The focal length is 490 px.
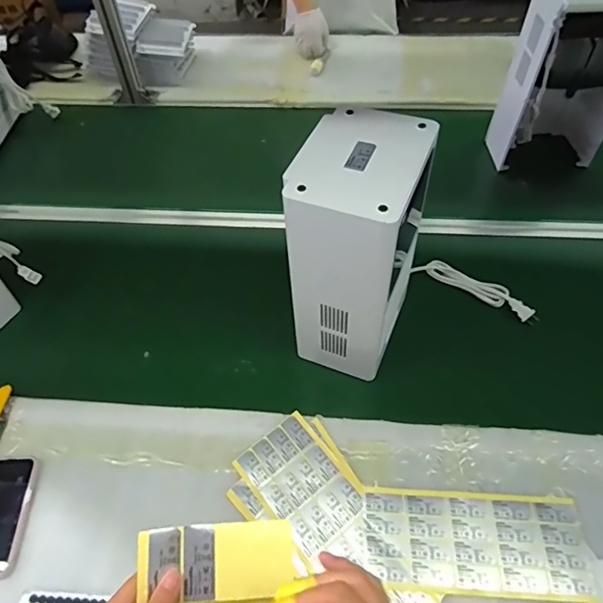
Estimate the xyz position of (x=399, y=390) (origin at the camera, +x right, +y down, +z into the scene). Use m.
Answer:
(0.182, 0.165, 0.923)

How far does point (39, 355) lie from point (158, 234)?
310 mm

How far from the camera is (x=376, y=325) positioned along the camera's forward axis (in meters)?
0.679

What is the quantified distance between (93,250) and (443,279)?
0.649 meters

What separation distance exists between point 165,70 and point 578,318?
116.1 centimetres

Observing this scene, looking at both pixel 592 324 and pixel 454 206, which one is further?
pixel 454 206

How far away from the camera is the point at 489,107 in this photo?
3.813ft

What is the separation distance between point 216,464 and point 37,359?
417mm

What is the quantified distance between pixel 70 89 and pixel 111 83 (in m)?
0.112

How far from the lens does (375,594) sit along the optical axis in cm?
29.2

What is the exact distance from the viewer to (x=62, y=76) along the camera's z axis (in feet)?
4.535

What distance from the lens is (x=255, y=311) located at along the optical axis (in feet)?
3.286

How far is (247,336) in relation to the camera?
99.7 centimetres

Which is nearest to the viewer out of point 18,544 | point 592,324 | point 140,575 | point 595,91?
point 140,575

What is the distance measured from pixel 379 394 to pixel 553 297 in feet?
1.124

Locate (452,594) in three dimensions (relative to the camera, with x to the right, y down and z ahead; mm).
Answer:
(183, 355, 608)

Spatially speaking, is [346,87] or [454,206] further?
[346,87]

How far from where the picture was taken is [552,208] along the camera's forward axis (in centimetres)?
104.3

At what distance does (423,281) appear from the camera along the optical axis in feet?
2.951

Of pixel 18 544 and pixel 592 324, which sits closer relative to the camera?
pixel 18 544

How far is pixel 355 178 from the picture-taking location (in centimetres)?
55.6

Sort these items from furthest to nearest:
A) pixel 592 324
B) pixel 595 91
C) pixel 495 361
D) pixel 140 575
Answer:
1. pixel 595 91
2. pixel 495 361
3. pixel 592 324
4. pixel 140 575

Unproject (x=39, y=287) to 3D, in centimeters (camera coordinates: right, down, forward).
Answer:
(-47.0, -2.6, 87.1)
